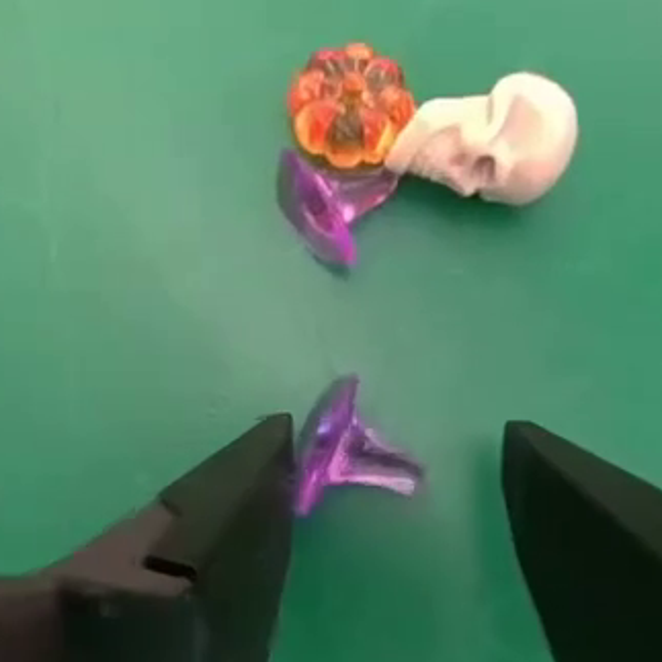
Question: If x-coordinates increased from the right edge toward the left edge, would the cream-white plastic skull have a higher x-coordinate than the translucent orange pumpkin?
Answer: no

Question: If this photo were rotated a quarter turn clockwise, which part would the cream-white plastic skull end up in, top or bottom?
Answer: bottom

